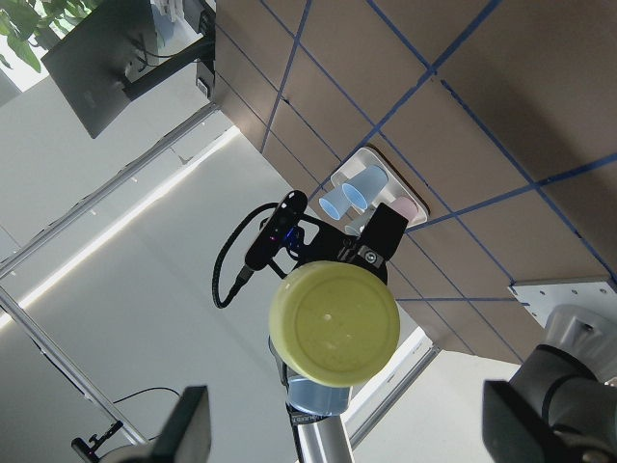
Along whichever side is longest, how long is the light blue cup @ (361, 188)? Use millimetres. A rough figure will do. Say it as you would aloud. one hundred two millimetres
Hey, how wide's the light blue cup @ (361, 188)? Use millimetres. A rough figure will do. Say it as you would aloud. sixty-five millimetres
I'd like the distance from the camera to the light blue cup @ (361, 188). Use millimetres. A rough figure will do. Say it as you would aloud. nine hundred eighty-one millimetres
